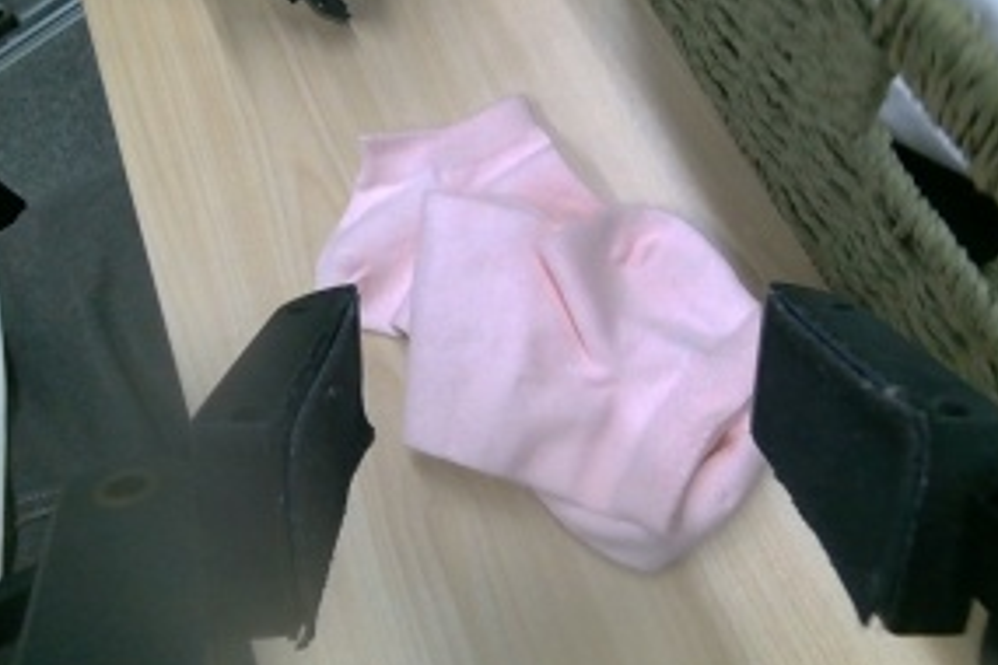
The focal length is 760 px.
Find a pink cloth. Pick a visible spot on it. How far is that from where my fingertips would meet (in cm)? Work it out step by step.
Where the fingertips would meet: at (552, 337), depth ≈ 11.2 cm
Pink cloth: at (579, 316), depth ≈ 23.0 cm
Forward = object depth - fingertip depth = 23.0 - 11.2 = 11.8 cm
Right of the fingertips ≈ 1.7 cm
Down from the fingertips ≈ 0.1 cm
Distance = sqrt(forward^2 + right^2 + down^2) = sqrt(11.8^2 + 1.7^2 + 0.1^2) = 11.9 cm
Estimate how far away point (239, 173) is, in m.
0.297
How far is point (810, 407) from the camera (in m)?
0.087
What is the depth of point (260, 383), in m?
0.074
